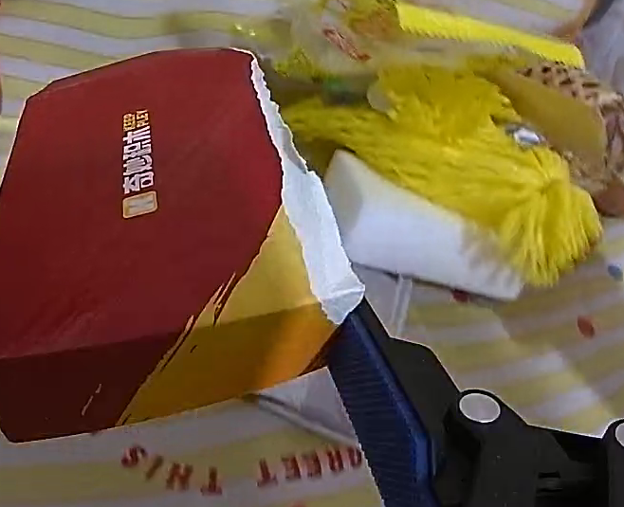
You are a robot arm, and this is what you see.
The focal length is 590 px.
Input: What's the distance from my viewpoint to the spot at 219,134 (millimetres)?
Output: 138 millimetres
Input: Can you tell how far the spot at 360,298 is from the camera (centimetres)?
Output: 11.0 centimetres
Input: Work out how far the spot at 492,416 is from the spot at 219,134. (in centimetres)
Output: 9.2 centimetres
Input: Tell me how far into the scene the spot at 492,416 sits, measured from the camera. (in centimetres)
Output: 8.3 centimetres
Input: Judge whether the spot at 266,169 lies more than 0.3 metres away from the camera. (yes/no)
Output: No
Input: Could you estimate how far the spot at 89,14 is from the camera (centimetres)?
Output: 28.4 centimetres
